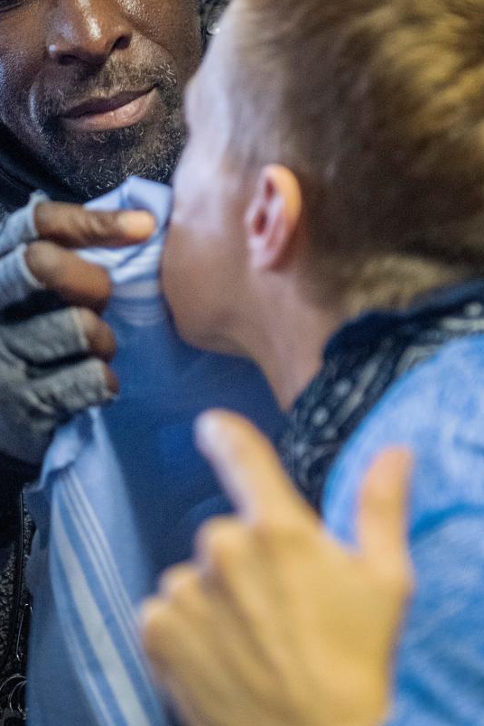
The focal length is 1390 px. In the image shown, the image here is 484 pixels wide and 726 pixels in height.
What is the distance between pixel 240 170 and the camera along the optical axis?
93 cm

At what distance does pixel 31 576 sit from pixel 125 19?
2.12ft

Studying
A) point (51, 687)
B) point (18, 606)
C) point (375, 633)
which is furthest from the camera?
point (18, 606)

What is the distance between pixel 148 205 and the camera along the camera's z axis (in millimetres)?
1019

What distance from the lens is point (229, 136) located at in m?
0.93

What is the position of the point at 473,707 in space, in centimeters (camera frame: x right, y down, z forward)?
(12, 18, 72)

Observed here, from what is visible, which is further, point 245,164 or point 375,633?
point 245,164

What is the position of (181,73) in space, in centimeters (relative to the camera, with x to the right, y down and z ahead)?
(-7, -31, 150)

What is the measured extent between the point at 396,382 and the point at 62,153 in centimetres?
68

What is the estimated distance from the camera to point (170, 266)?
0.99 m

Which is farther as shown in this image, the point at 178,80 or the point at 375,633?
the point at 178,80

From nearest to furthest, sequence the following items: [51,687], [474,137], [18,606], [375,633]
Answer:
[375,633], [474,137], [51,687], [18,606]

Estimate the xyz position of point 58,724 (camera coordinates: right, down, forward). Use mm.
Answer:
(-132, 259, 989)

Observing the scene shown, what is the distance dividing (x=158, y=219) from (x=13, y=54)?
0.53 meters

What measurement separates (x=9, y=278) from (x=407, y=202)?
289mm

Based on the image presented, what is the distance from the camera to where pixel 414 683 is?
0.72 meters

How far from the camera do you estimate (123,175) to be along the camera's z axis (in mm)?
1454

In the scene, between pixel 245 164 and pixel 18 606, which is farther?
pixel 18 606

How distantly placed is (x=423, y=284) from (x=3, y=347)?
302mm

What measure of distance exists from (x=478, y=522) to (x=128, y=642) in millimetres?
331

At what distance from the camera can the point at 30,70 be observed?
1.45 metres

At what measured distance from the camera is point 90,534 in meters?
1.01

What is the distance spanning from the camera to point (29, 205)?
1006mm
